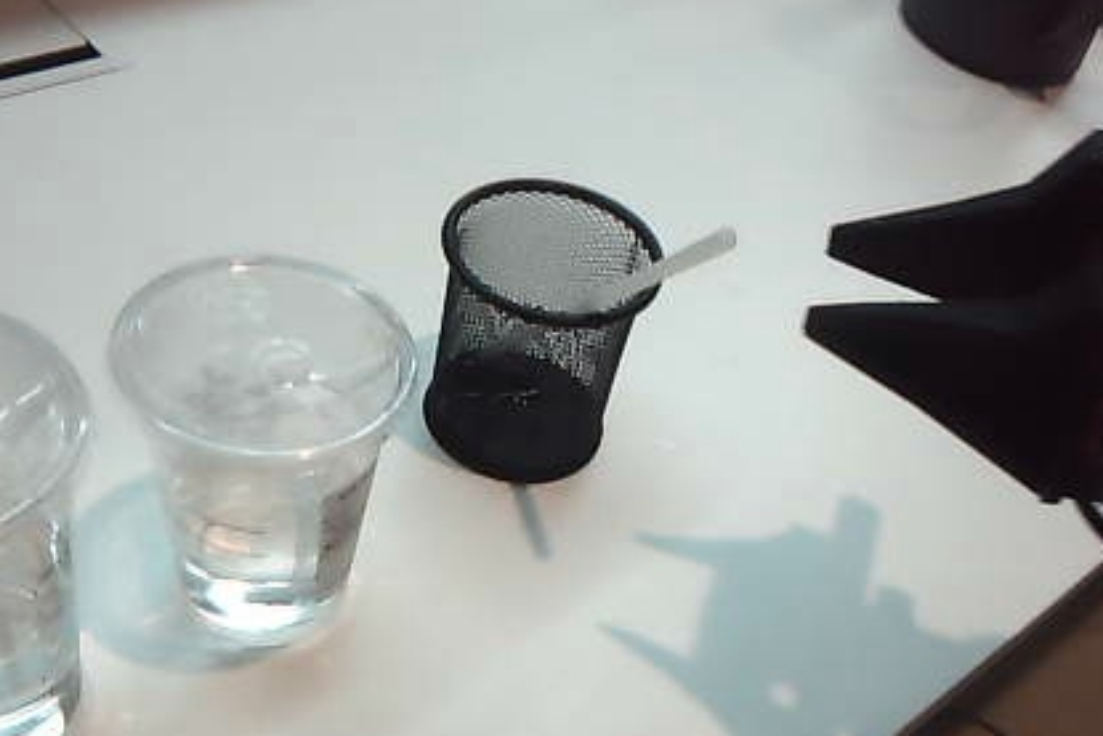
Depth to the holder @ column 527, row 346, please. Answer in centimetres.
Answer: 47.5 cm from the camera.
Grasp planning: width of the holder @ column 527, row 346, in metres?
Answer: Close to 0.076 m.
